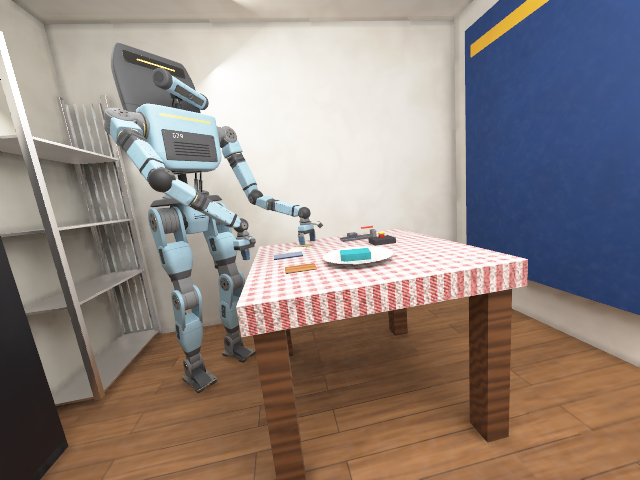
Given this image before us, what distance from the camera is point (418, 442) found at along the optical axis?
107.6 centimetres

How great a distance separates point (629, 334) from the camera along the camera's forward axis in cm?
136.3

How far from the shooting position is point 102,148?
76.76 inches

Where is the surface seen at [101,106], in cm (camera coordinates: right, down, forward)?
(-162.9, -99.5, 191.6)

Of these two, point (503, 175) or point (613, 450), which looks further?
point (503, 175)

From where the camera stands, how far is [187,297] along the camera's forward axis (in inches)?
56.00

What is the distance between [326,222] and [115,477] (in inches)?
77.04

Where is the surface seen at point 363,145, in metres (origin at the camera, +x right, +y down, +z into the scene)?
(0.391, -0.850, 2.313)

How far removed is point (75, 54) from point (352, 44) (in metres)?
2.099

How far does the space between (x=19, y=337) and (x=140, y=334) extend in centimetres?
118.3

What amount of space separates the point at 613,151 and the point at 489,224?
2.744 feet

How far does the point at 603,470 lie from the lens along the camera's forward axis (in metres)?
0.908

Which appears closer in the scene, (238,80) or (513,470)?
(513,470)

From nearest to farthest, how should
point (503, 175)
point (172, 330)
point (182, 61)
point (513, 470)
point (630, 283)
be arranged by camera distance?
point (513, 470), point (630, 283), point (503, 175), point (182, 61), point (172, 330)

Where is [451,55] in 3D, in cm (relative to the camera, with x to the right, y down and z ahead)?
(118.5, -166.3, 231.7)

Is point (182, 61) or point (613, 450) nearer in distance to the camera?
point (613, 450)

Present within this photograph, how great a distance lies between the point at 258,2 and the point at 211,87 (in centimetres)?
67.6

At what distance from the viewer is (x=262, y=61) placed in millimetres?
2079

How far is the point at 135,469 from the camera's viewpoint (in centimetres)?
109.1

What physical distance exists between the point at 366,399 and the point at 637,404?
1.186 meters

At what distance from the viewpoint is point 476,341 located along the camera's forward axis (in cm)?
102.9

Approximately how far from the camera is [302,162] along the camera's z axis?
225.0 cm

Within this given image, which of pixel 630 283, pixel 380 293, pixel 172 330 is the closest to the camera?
pixel 380 293
